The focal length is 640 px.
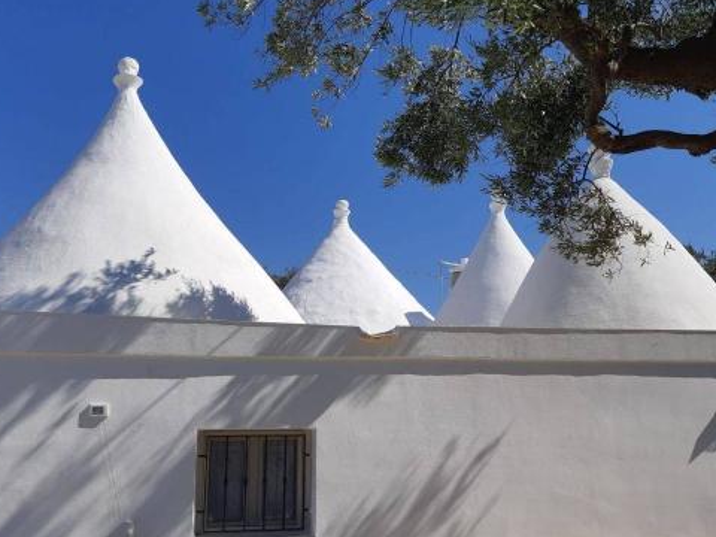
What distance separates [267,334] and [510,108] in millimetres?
3741

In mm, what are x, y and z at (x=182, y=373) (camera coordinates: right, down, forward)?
(-1450, 870, 5259)

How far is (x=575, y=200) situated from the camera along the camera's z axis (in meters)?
6.88

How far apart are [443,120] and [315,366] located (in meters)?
3.87

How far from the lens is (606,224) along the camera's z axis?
7116 mm

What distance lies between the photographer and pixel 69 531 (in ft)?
15.9

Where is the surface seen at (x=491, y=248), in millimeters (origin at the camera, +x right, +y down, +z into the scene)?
(2884, -431, 14064)

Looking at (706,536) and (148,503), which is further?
(706,536)

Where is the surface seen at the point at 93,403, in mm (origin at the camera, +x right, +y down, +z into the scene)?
(-2110, 1076, 5041)

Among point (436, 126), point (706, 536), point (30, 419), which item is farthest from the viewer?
point (436, 126)

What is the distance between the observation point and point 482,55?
7.27 meters

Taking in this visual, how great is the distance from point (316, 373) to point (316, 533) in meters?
1.30

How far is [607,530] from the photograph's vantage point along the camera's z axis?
5.93 m

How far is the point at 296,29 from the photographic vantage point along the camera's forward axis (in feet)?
26.5

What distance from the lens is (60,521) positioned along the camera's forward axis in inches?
191

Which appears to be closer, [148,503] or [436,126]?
[148,503]

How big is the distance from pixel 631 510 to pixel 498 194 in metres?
3.32

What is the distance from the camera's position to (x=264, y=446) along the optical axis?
5.47 meters

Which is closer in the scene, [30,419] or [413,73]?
[30,419]

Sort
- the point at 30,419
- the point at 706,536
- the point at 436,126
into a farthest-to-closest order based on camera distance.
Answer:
1. the point at 436,126
2. the point at 706,536
3. the point at 30,419

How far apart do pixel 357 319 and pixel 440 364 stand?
6235mm

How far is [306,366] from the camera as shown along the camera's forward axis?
18.1 ft

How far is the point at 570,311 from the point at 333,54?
4.52 meters
